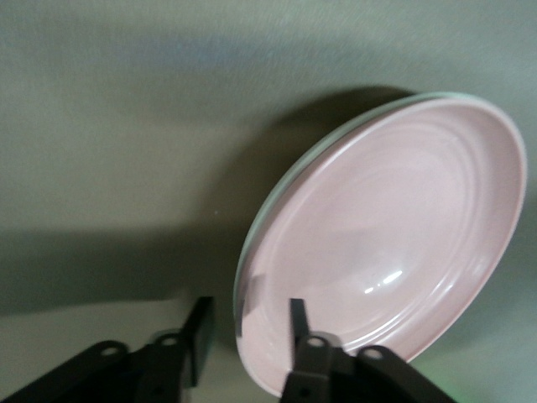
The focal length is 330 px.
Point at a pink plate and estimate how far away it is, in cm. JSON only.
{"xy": [387, 228], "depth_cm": 19.5}
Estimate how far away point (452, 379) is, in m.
0.342
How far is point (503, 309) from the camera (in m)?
0.310
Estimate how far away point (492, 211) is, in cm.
20.9
